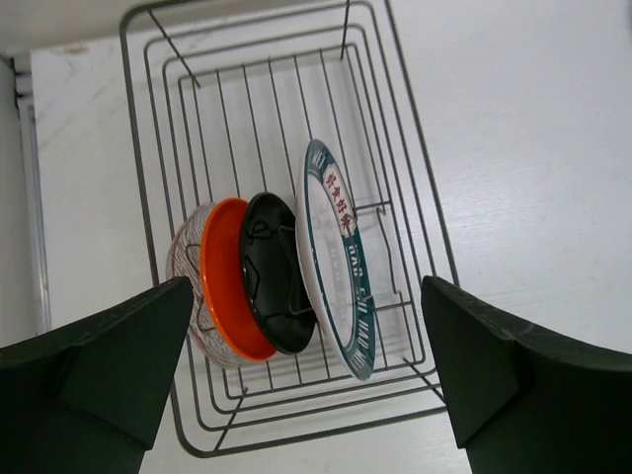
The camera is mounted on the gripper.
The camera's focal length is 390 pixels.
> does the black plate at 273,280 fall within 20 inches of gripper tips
yes
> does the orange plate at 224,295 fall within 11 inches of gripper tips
yes
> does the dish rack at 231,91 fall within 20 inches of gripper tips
yes
